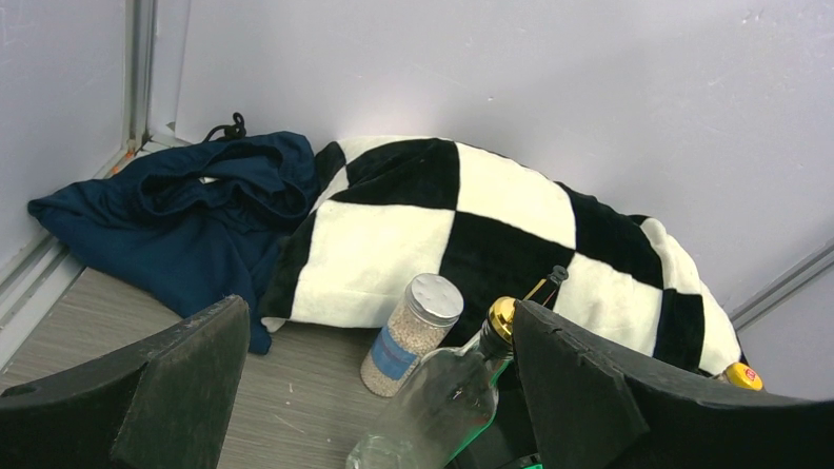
Input: How far are you from the shaker jar near <425, 314>? Measure from the fingertips.
A: 28.0 cm
B: 17.3 cm
C: 6.7 cm
D: 10.7 cm
Output: A: 28.0 cm
